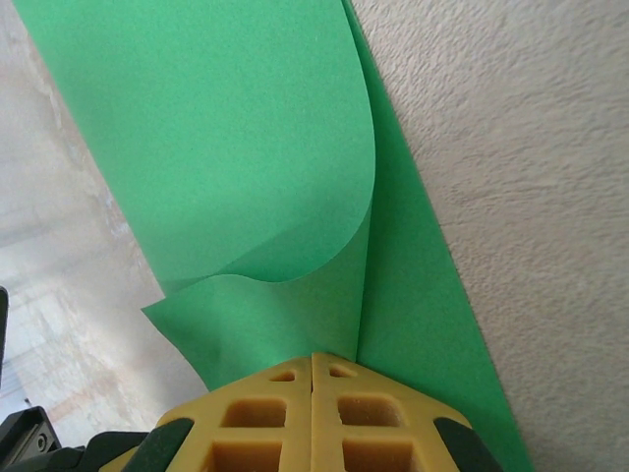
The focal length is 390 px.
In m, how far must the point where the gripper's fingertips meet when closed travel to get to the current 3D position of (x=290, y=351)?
0.008

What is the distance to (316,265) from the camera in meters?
0.081

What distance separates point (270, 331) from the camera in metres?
0.099

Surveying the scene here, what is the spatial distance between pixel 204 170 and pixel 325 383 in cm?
5.6

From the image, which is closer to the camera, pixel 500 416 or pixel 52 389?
pixel 500 416

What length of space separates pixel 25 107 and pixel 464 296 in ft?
0.612

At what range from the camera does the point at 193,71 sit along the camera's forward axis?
0.083 metres

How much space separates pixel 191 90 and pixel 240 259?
4.1cm

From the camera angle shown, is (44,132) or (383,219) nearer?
(383,219)

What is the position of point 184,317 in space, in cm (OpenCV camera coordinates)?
(-4.0, 2.6, 12.2)

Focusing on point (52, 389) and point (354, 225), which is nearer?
point (354, 225)

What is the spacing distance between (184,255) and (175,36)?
0.059 metres

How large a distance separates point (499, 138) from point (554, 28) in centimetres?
1.3

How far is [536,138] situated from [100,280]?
7.07 inches

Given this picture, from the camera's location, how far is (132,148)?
113 millimetres

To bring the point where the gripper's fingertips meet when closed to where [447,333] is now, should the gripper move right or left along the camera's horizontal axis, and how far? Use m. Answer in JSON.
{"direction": "right", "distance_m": 0.023}

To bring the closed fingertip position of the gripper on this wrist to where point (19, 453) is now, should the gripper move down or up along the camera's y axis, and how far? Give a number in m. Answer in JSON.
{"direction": "down", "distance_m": 0.039}

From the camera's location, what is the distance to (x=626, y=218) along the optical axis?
46mm

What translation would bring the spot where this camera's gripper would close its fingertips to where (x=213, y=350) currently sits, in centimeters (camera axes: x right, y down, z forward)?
(-3.2, 0.3, 2.7)

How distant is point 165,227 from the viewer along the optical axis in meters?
0.117

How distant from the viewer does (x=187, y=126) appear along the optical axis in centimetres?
9.2

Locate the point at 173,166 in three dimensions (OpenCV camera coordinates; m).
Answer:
(-0.037, -0.018, 0.102)

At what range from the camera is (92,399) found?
10.81 inches

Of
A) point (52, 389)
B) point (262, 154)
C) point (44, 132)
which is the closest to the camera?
point (262, 154)

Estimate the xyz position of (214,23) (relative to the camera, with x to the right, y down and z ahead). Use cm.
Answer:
(-1.9, -4.1, 7.5)

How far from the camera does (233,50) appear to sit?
74mm

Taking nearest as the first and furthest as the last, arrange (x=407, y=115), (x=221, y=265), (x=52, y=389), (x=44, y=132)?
1. (x=407, y=115)
2. (x=221, y=265)
3. (x=44, y=132)
4. (x=52, y=389)
